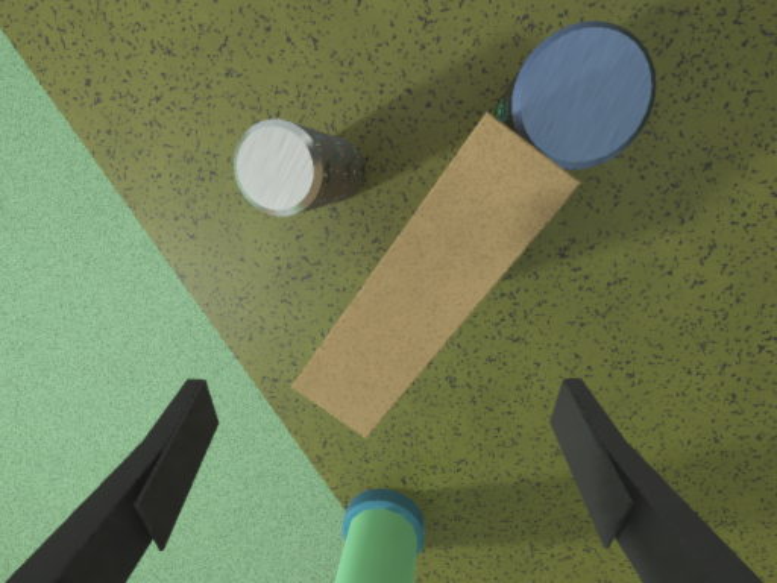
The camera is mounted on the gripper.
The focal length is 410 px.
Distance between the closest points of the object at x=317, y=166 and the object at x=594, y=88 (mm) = 107
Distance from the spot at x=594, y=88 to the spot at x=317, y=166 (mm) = 153
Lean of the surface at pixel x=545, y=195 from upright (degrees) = 90
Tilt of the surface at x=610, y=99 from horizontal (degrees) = 0
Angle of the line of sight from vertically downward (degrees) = 18
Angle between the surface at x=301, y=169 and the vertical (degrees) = 90
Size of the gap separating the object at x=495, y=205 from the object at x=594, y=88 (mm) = 9
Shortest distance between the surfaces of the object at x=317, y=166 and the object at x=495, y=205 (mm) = 52
